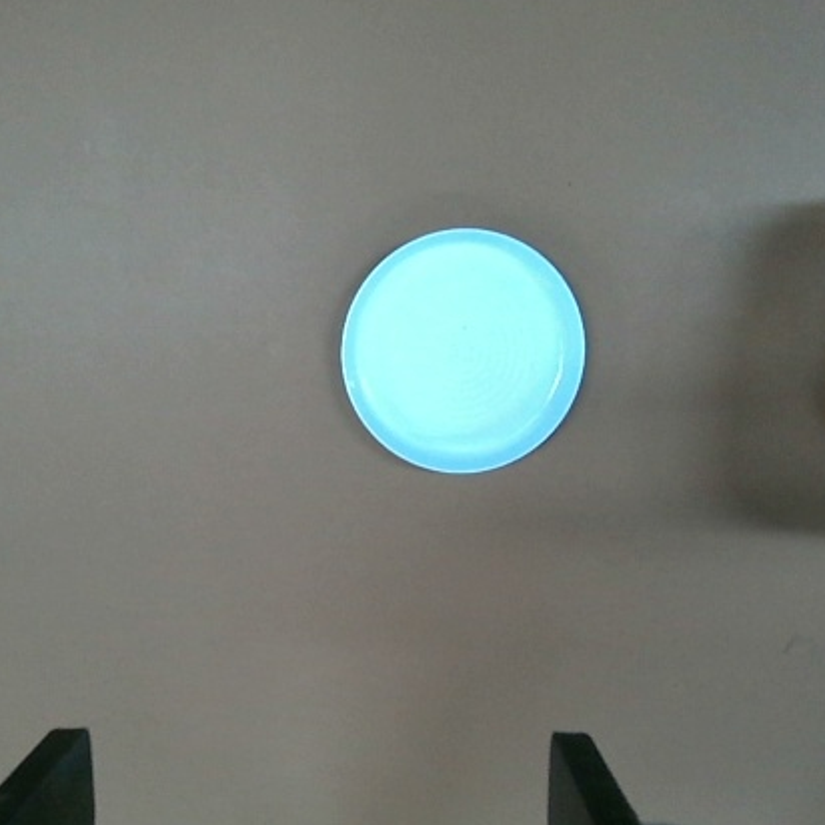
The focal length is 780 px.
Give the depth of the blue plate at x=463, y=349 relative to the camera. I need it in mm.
approx. 607 mm

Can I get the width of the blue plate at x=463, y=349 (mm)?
approx. 184 mm

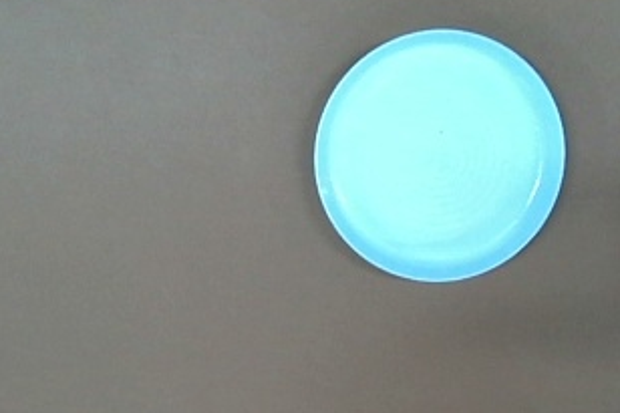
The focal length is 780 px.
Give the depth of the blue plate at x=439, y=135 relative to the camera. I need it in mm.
approx. 590 mm

